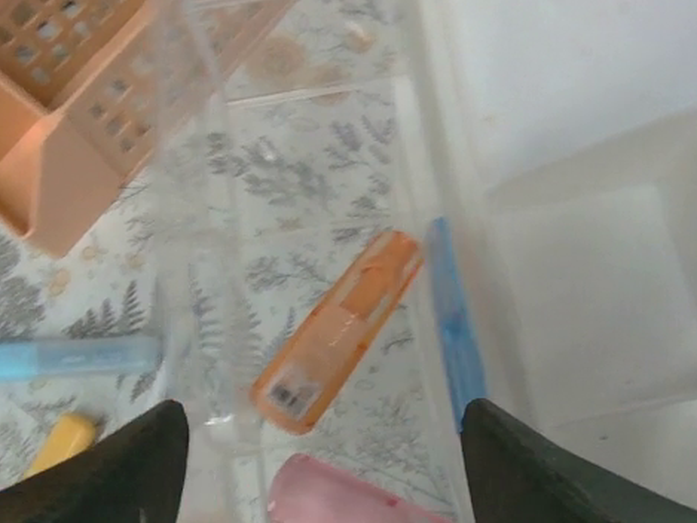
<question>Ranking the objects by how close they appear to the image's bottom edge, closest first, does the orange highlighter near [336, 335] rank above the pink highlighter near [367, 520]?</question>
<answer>No</answer>
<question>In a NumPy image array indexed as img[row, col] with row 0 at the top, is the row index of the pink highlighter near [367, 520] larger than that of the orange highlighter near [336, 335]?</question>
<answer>Yes</answer>
